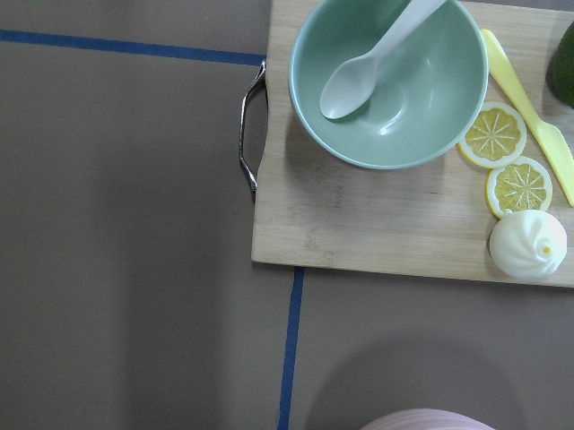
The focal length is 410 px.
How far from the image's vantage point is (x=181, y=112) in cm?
36.6

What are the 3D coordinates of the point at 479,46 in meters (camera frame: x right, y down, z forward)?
(0.133, -0.117, 0.288)

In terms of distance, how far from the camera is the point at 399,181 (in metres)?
0.359

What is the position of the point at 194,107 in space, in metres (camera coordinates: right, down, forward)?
(-0.083, -0.093, 0.366)

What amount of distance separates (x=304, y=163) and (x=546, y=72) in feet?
0.742

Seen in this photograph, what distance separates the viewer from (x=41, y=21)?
366 millimetres

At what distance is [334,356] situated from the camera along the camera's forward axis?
37.0 centimetres

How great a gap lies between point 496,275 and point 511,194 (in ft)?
0.234

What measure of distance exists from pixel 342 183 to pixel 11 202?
29.3 cm

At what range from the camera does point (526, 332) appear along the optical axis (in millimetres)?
370

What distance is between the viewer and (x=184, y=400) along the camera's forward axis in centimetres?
37.0

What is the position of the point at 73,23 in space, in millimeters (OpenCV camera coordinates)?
(-190, -168, 365)

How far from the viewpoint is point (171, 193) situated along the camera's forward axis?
14.45 inches

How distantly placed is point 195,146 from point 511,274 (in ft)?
0.946

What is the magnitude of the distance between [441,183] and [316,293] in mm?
146

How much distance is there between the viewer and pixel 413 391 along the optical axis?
1.215 ft

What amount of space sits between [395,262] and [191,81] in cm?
24.0

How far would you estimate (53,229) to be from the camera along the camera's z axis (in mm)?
367
